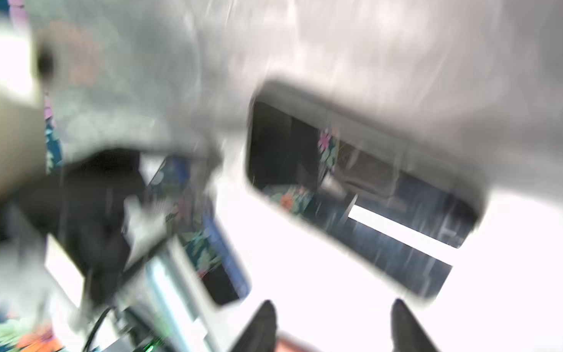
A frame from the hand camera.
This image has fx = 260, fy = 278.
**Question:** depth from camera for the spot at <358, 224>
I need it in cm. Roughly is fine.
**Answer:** ~16 cm

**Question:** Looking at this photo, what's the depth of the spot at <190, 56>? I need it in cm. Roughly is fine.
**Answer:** ~22 cm

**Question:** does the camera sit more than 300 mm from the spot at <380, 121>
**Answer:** no

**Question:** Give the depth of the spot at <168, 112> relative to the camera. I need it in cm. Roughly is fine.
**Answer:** ~26 cm

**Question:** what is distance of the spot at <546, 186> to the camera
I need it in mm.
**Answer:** ~92 mm

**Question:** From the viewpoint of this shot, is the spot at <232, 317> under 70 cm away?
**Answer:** yes

